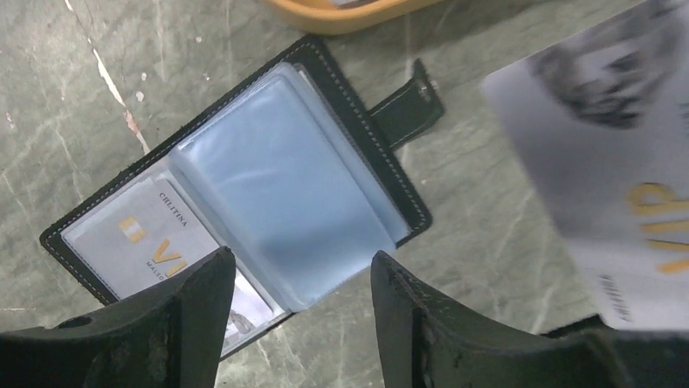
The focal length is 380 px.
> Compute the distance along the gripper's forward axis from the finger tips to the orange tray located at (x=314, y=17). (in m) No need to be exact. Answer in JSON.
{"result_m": 0.04}
